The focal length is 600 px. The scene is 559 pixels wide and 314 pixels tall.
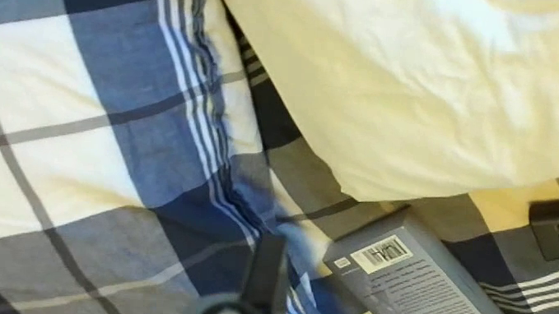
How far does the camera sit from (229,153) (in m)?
0.526

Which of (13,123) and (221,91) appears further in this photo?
(221,91)

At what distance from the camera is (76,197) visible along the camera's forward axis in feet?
1.559

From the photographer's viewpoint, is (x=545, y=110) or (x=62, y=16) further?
(x=62, y=16)

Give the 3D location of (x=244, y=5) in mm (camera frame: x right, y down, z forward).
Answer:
(-23, -105, 432)

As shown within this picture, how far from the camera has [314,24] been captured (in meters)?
0.404

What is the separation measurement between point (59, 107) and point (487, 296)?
1.348ft

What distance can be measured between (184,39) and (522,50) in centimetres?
23.5

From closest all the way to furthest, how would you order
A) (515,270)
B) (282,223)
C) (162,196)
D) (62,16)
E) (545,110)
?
(545,110)
(62,16)
(162,196)
(515,270)
(282,223)

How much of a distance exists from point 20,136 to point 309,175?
0.780 feet

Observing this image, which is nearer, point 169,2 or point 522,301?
point 169,2

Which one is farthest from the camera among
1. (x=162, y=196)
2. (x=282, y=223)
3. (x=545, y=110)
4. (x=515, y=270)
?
(x=282, y=223)

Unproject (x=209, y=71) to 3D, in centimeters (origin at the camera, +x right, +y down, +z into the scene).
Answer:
(-5.3, -6.5, 47.9)

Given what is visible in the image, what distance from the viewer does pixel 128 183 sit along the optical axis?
0.470m

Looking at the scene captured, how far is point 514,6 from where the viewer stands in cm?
34.3

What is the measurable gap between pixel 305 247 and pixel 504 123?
0.272 m

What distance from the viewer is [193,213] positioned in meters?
0.504

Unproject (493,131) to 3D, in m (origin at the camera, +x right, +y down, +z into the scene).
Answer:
(0.146, -0.017, 0.402)

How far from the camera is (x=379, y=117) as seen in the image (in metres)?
0.432

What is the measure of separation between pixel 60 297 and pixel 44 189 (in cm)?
11.2

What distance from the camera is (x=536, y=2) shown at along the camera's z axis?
13.26 inches

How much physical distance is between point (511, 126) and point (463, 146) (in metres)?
0.039

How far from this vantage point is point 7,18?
425 mm
